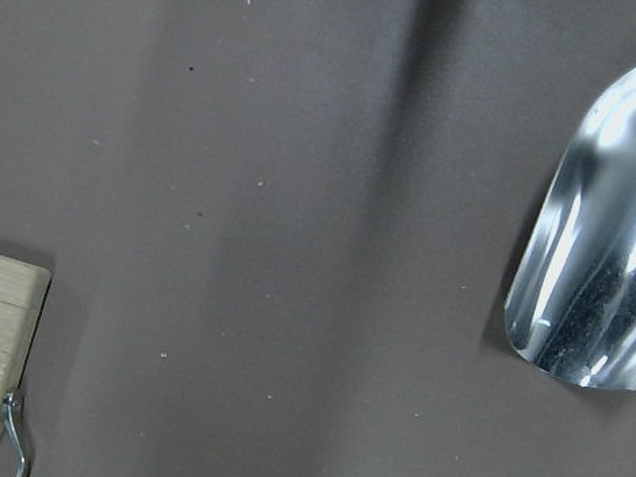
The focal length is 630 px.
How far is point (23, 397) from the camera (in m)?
0.31
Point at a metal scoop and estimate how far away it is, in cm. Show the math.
Pixel: (604, 308)
Edges: (604, 91), (604, 388)
Size in the image = 388 - 91 = 297 px
Actual size ≈ 12.8 cm
Distance from the camera = focal length · actual size / size in the image = 630 · 12.8 / 297 = 27.2 cm
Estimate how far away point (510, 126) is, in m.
0.30
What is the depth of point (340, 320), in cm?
30.3
